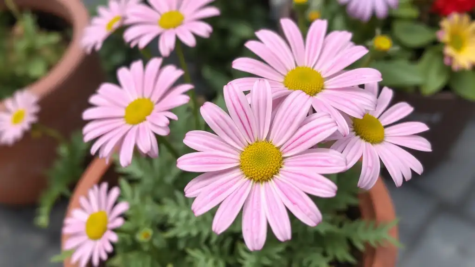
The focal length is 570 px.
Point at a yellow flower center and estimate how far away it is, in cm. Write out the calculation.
Position in the image: (304, 80)
Opposite edges: (285, 77), (323, 84)
Size in pixels = √((323 − 285)² + (84 − 77)²) = 39 px
True size ≈ 1.5 cm
Depth = focal length × true size ÷ size in pixels = 570 × 1.5 ÷ 39 = 21.9 cm
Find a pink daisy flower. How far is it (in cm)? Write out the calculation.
Position in the image: (260, 163)
Opposite edges: (192, 205), (333, 120)
Size in pixels = √((333 − 192)² + (205 − 120)²) = 165 px
True size ≈ 5.9 cm
Depth = focal length × true size ÷ size in pixels = 570 × 5.9 ÷ 165 = 20.4 cm
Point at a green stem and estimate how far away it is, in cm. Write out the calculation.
Position in the image: (188, 81)
Opposite edges: (177, 41), (198, 128)
Size in pixels = √((198 − 177)² + (128 − 41)²) = 89 px
True size ≈ 4.2 cm
Depth = focal length × true size ÷ size in pixels = 570 × 4.2 ÷ 89 = 26.9 cm
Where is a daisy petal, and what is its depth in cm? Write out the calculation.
Position in the image: (254, 219)
Opposite edges: (253, 250), (255, 183)
Size in pixels = √((255 − 253)² + (250 − 183)²) = 67 px
True size ≈ 2.3 cm
Depth = focal length × true size ÷ size in pixels = 570 × 2.3 ÷ 67 = 19.6 cm
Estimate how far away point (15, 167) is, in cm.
36.5
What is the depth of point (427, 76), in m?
0.34
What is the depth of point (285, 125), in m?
0.21
